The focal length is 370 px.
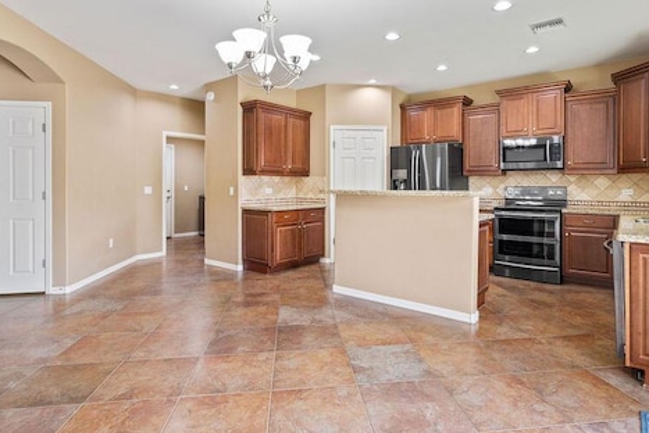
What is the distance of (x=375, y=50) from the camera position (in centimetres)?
409

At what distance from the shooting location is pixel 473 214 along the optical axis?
320 cm

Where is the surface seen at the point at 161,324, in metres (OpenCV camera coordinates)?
(-1.39, 0.91, 3.35)

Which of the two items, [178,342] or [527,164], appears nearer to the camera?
[178,342]

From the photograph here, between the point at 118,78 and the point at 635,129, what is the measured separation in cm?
656

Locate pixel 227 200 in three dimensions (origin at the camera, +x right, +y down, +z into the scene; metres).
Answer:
(-1.39, -0.25, 5.43)

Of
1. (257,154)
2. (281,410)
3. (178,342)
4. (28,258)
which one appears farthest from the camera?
(257,154)

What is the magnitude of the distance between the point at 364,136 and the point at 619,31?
3264 millimetres

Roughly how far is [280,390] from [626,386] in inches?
81.0

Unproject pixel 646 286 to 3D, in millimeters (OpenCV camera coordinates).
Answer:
(1899, 407, 2139)

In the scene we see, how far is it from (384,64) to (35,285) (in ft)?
15.6

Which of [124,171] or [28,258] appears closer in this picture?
[28,258]

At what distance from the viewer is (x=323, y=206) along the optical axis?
5.78 meters

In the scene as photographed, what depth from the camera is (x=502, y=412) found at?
6.62ft

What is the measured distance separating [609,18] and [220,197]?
16.4 feet

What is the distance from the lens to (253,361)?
8.69 ft

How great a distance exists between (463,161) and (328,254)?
2.47 m

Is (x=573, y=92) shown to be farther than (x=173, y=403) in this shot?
Yes

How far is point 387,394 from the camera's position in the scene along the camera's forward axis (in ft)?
7.24

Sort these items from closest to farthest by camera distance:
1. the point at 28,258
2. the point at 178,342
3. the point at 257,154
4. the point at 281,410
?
the point at 281,410
the point at 178,342
the point at 28,258
the point at 257,154

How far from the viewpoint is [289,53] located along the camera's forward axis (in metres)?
2.54

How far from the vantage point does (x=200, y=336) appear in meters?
3.07

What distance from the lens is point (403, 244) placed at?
3.67 metres
